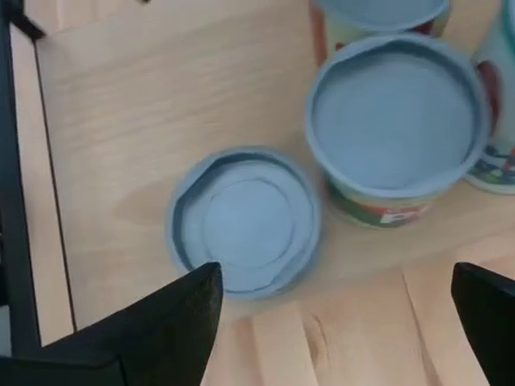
If a plate must go to the right of both the low flat can @ (243,221) and the taller can @ (397,116) in the image, which one must it go beside, the low flat can @ (243,221) or the taller can @ (397,116)?
A. the taller can
B. the low flat can
A
If the image is covered over from the bottom upward, is the low flat can @ (243,221) hidden before the taller can @ (397,116)?
A. no
B. yes
B
Suppose the taller can @ (397,116) gets packed so it sits right over the low flat can @ (243,221). In the photo, does the taller can @ (397,116) move right or left?
A. left
B. right
A
